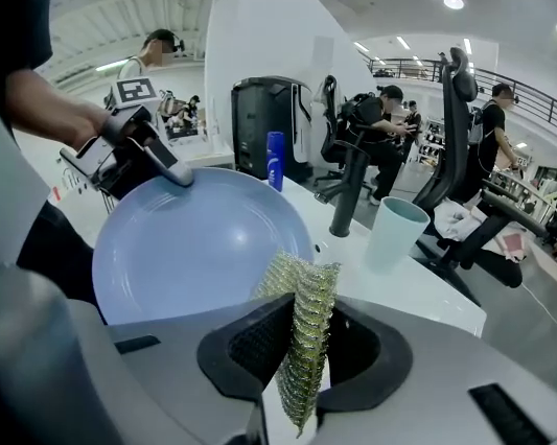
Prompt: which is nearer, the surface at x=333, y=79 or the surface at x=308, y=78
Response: surface at x=333, y=79

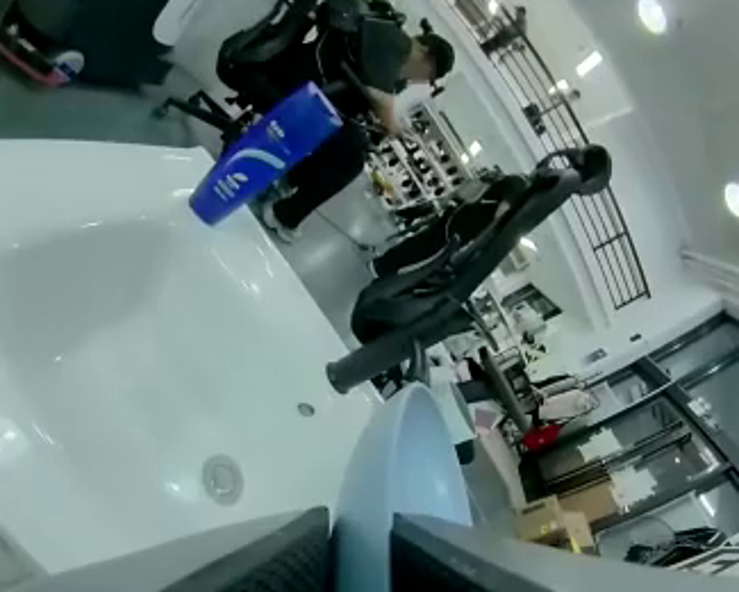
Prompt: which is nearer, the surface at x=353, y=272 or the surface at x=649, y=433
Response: surface at x=353, y=272

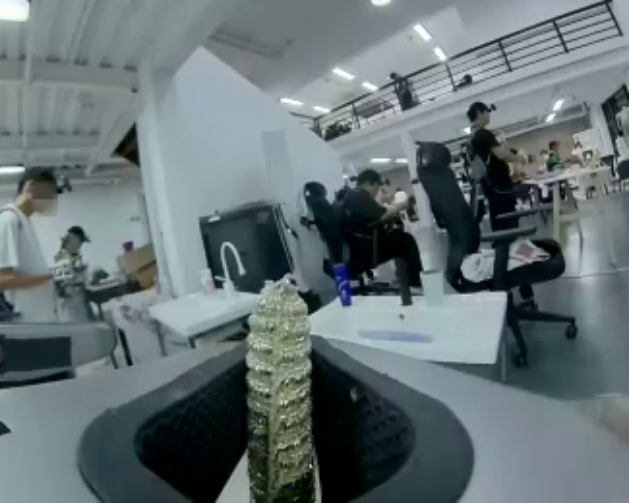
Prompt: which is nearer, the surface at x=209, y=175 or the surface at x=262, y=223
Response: surface at x=262, y=223

